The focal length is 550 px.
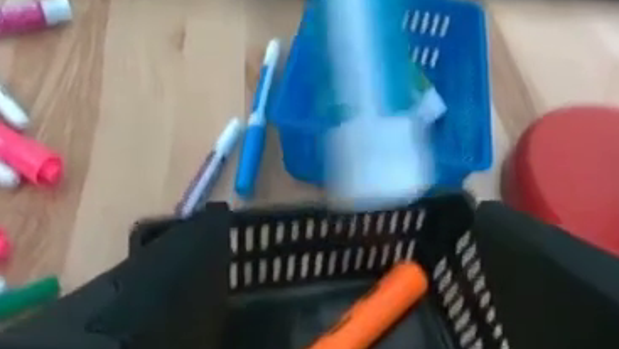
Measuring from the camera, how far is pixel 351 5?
10.0cm

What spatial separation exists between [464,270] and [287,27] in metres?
0.23

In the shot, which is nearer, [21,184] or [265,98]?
[21,184]

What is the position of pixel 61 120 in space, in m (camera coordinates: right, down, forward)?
(-0.149, -0.033, 0.323)

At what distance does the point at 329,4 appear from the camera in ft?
0.34

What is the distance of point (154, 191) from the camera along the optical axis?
30.1cm

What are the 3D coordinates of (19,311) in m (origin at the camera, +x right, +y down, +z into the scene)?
(-0.131, 0.061, 0.250)

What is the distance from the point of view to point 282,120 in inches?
10.67

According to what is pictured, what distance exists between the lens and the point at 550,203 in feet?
0.98

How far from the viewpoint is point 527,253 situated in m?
0.09

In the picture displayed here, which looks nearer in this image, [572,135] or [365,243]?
[365,243]

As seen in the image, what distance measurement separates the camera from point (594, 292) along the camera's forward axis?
0.07 metres

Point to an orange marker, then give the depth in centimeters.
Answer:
(334,341), 24.4 centimeters

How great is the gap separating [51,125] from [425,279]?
0.23 meters

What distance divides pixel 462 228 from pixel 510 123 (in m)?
0.14

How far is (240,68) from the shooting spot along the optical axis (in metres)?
0.37

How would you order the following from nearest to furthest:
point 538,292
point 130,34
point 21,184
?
point 538,292
point 21,184
point 130,34

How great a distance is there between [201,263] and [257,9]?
0.36m
